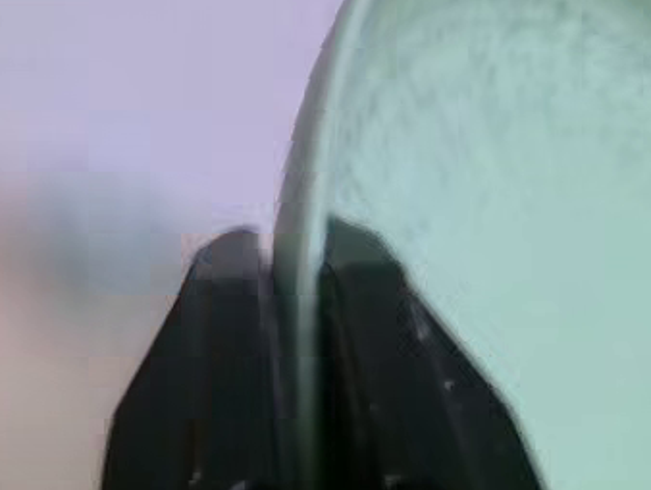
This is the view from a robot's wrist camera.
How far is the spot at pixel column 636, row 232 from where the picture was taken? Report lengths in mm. roughly 176 millimetres
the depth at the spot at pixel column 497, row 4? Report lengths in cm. roughly 15.1 centimetres
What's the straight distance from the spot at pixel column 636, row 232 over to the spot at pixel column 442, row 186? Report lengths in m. roughly 0.061 metres
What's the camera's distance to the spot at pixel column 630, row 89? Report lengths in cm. roughly 18.1 centimetres
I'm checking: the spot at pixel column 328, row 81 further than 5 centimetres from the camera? yes
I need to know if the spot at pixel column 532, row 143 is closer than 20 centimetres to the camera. yes
